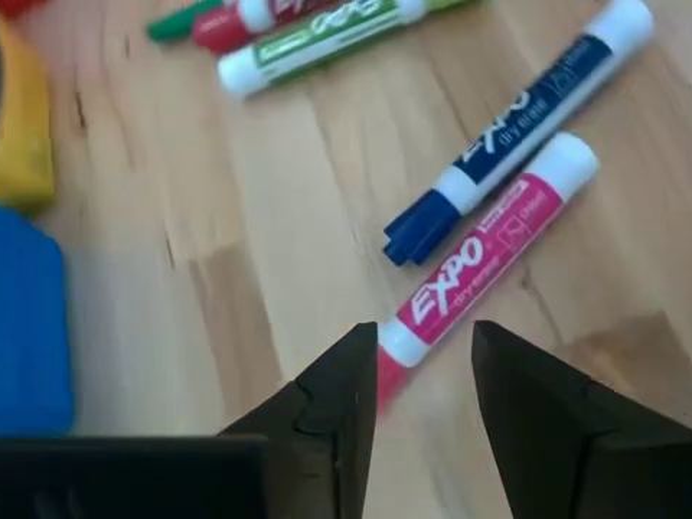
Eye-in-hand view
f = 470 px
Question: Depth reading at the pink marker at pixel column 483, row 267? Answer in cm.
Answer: Along the camera's viewing axis, the pink marker at pixel column 483, row 267 is 15 cm out.

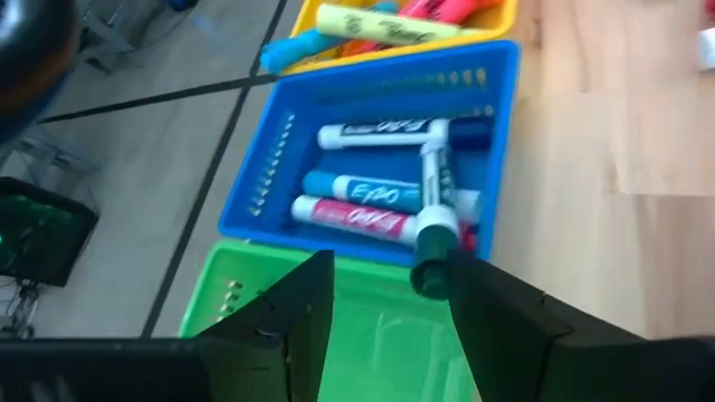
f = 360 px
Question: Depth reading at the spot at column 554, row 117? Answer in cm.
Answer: Along the camera's viewing axis, the spot at column 554, row 117 is 20 cm out.

